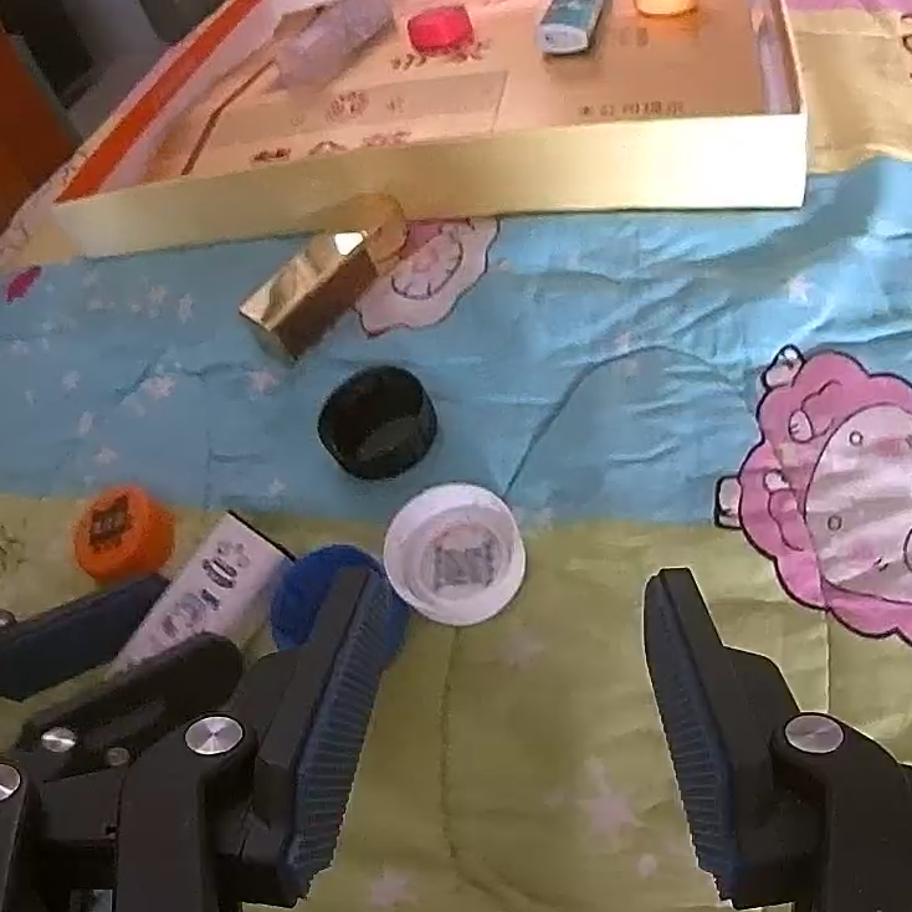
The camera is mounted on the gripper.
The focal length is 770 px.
**Question:** How much jaw opening does the white cap require (centimeters)? A rough figure will do. Use a full sentence.
**Answer:** The real width of the white cap is roughly 3 centimetres.

**Question:** Estimate the real-world distance between the cartoon quilt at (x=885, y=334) and the white cap at (x=456, y=552). (in centimeters) A rough figure will do. Use a full sentence.
**Answer:** A straight line from the cartoon quilt to the white cap would be 12 centimetres long.

**Question:** What's the z-distance of the white cap from the camera (centimeters)? A rough figure will do. Use a full sentence.
**Answer:** The estimated depth of the white cap from the camera is 17 centimetres.

